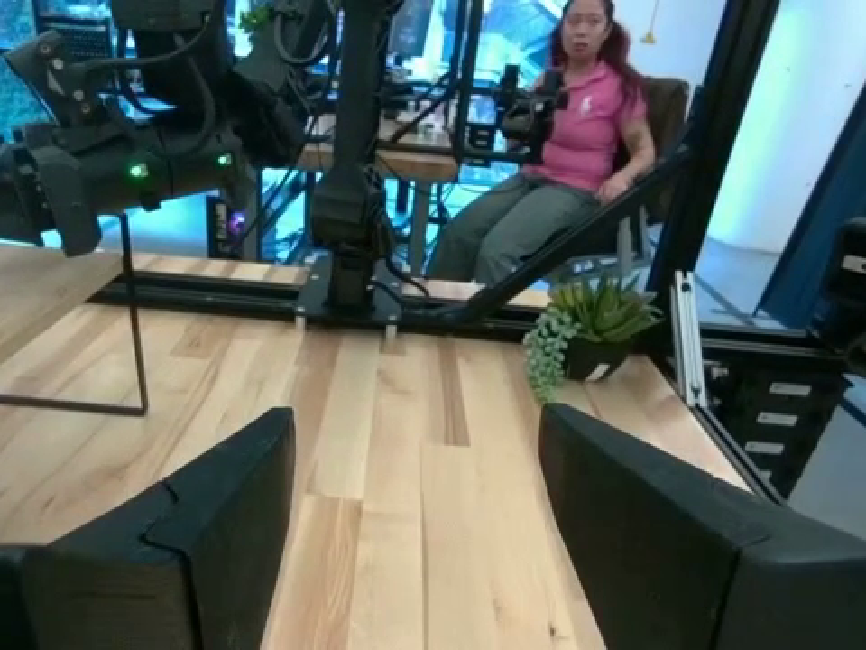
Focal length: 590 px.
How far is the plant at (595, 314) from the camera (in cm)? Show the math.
Real size ~ 13.1 cm
Opposite edges: (528, 364), (634, 286)
Size in pixels = sqrt((634 - 528)**2 + (364 - 286)**2) = 132 px
Distance = focal length * real size / size in pixels = 590 * 13.1 / 132 = 58.6 cm
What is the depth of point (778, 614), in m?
0.052
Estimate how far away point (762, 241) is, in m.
3.586
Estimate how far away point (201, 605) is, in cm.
6.2
